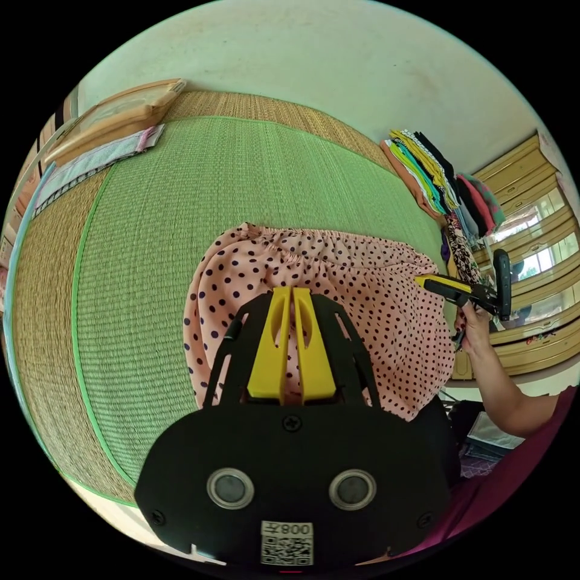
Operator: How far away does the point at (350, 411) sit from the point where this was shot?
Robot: 5.0 cm
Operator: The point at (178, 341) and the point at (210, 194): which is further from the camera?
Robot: the point at (210, 194)
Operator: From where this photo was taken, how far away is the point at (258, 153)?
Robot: 34.9 cm
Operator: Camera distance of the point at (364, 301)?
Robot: 32.7 cm
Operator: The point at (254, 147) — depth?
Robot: 34.8 cm
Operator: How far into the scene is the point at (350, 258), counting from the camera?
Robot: 34.8 cm
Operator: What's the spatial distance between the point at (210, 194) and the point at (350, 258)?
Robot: 31.7 cm
